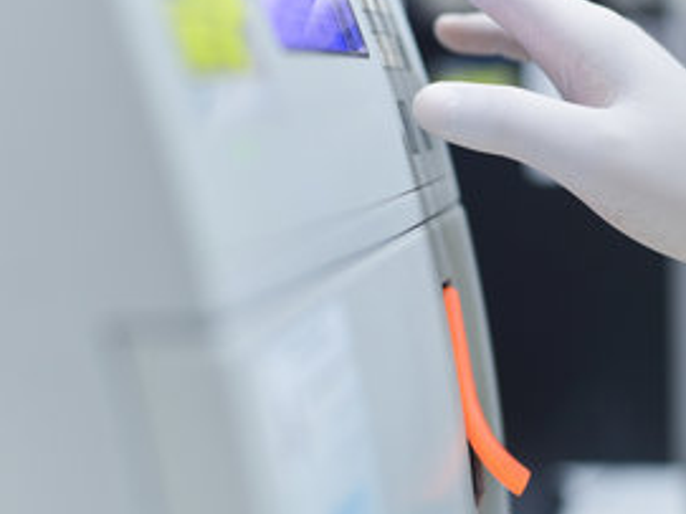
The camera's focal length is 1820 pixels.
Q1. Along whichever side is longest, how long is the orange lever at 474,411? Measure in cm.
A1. 7.4 cm, roughly.

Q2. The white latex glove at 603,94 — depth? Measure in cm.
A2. It's about 64.6 cm away.

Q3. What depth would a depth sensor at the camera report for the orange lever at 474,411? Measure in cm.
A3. The camera is 62.5 cm from the orange lever at 474,411.

